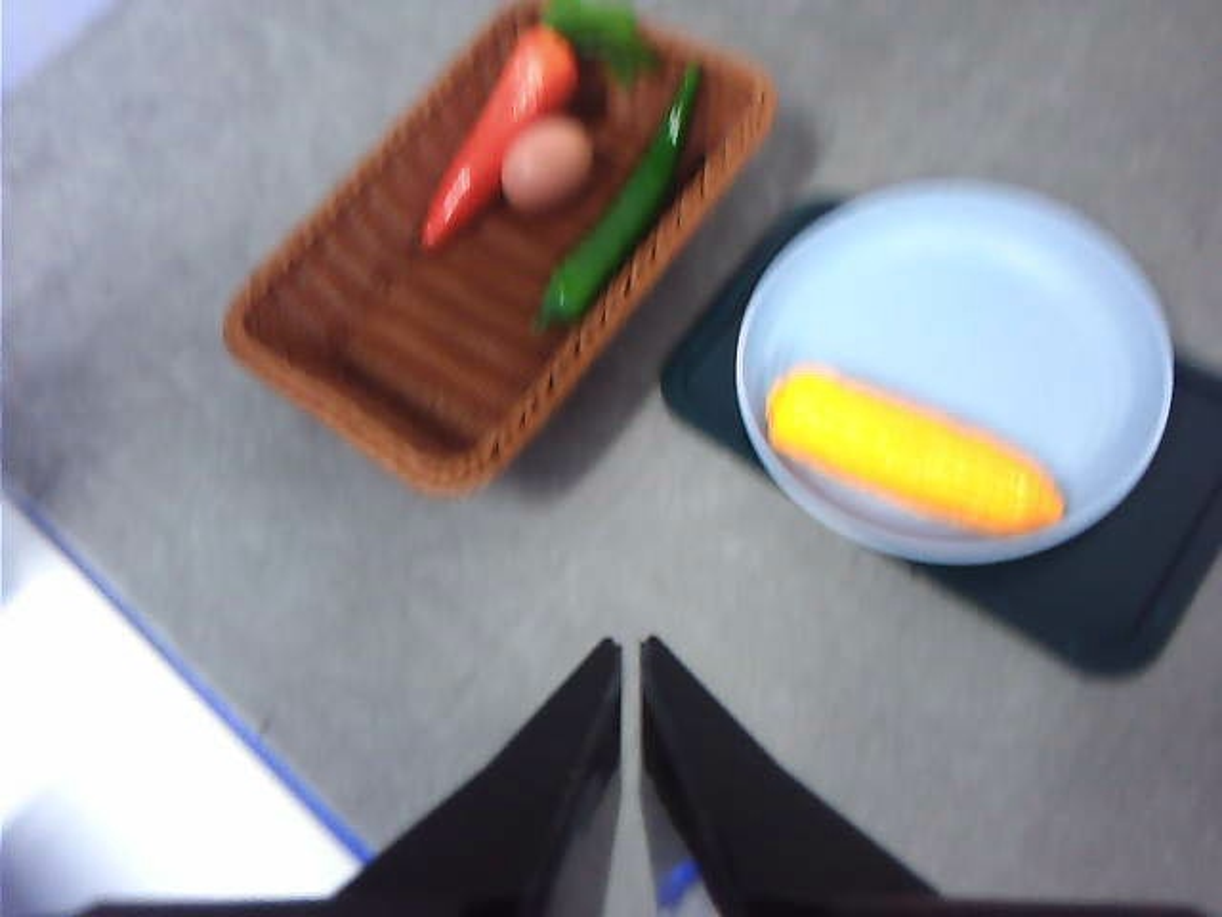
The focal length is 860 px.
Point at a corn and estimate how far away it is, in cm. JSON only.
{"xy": [911, 453], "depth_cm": 38.9}
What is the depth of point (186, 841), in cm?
42.0
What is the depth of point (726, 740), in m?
0.089
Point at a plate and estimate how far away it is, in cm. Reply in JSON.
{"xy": [974, 287], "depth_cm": 46.0}
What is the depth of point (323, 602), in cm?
46.1
